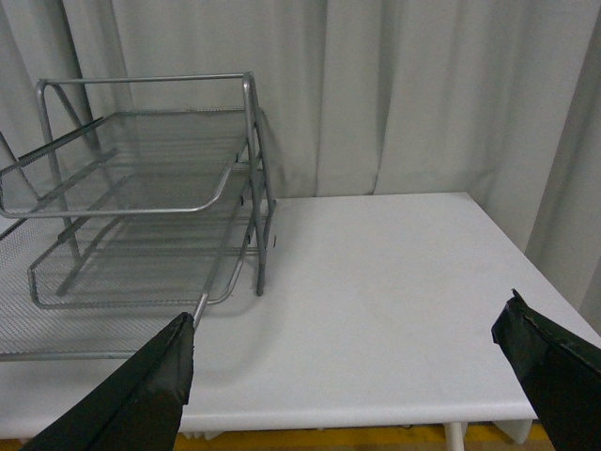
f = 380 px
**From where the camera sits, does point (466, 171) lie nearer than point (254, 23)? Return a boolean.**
false

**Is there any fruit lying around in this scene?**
No, there is no fruit in view.

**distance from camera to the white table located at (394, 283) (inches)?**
20.7

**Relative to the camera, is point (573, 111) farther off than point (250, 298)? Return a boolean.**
true

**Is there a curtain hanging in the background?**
Yes, a pale one

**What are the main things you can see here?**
Wire mesh rack, white table, pale curtains, black gripper fingers

